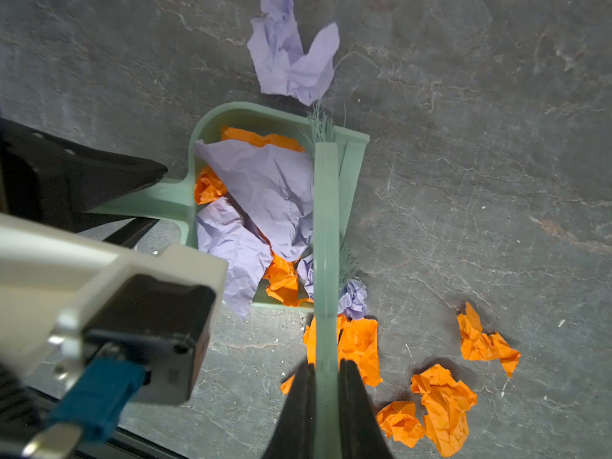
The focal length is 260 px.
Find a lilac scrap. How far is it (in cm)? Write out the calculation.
Location: (293, 74)
Opposite edges: (247, 43), (332, 59)
Span in pixels = √((332 − 247)² + (59 − 43)²) = 86 px
Actual span ≈ 6.3 cm
Depth = focal length × actual span / span in pixels = 260 × 6.3 / 86 = 19.0 cm
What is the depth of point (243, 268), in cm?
20.3
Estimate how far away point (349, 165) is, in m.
0.20
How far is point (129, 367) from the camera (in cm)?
7.5
